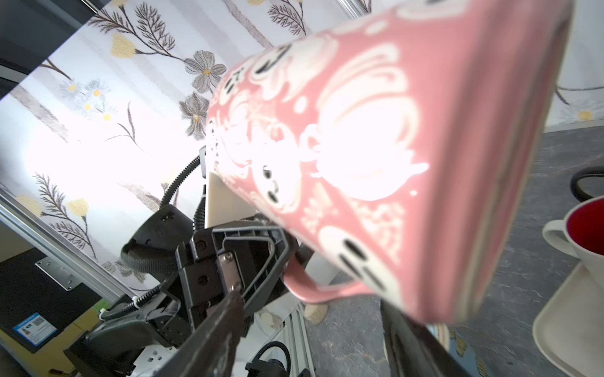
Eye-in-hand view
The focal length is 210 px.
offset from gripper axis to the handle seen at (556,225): 313mm to the right and 80mm down
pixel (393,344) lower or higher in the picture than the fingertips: lower
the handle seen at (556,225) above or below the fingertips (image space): above
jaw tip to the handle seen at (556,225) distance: 357mm
